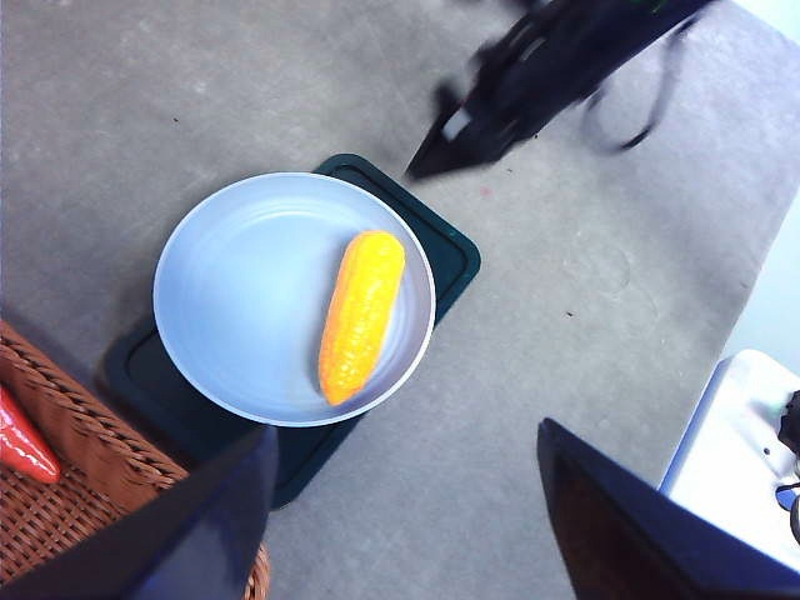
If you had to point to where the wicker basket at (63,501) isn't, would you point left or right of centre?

Right

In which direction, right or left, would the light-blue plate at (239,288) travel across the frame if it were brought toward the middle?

Right

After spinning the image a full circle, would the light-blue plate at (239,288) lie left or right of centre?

Left

